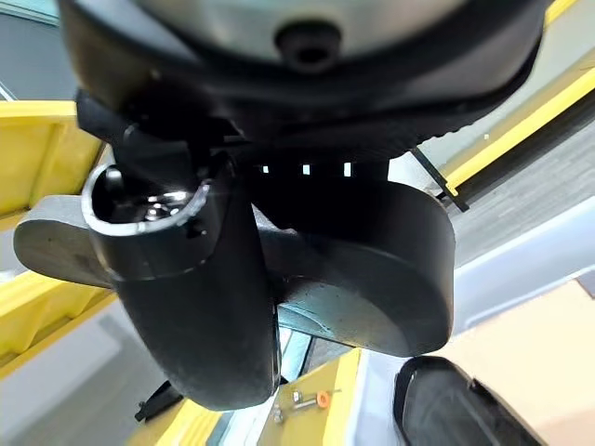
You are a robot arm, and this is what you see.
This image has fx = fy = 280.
Along the camera's viewing axis, the spot at pixel (343, 302) is 85 mm out.
The spot at pixel (428, 334) lies at roughly 88 mm from the camera.
Between the spot at pixel (52, 220) and the spot at pixel (175, 362), the one closer to the camera is the spot at pixel (175, 362).
